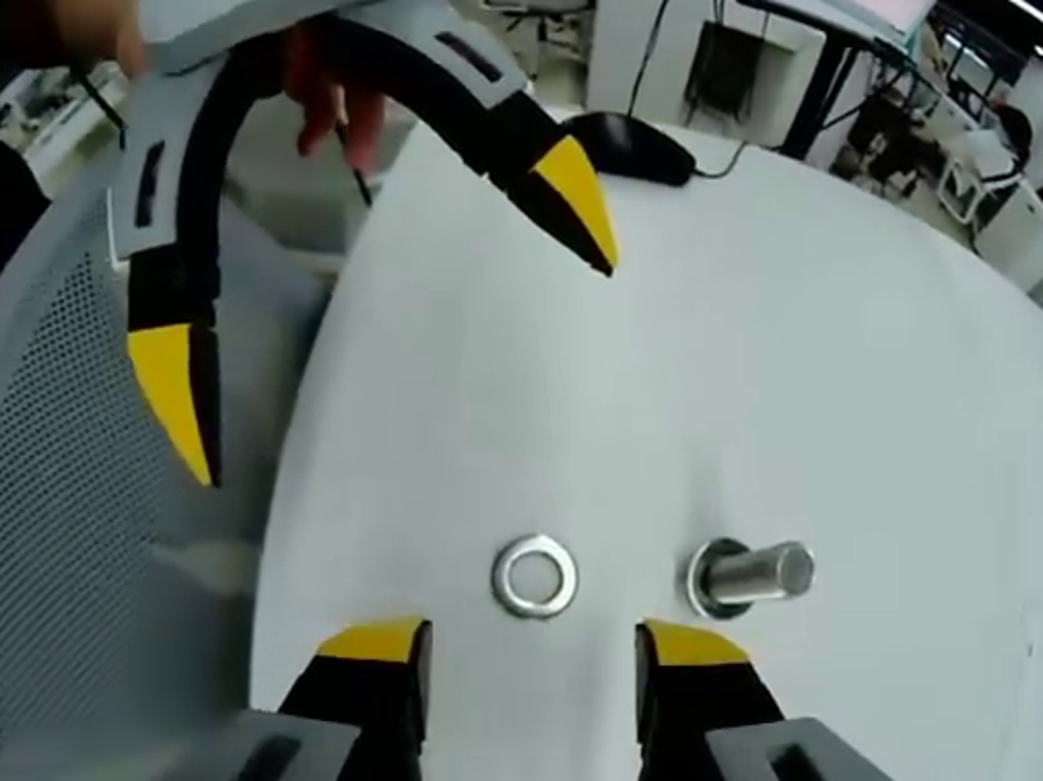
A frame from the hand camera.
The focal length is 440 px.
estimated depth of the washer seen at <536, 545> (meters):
0.181
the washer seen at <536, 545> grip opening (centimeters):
3.5
